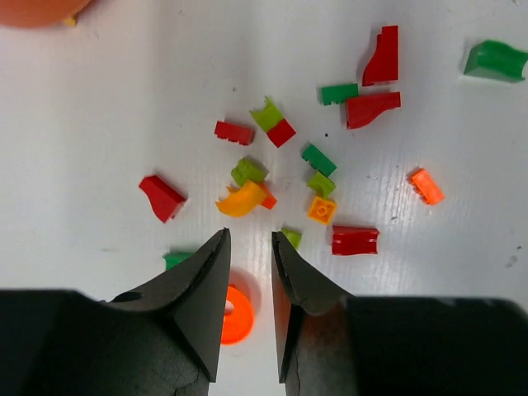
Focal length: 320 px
Relative to the gripper, the lime-green brick at (319, 183) is on the right.
The side of the image the orange curved lego at (242, 200) must move toward to reach the tiny orange plastic brick at (322, 212) is the right.
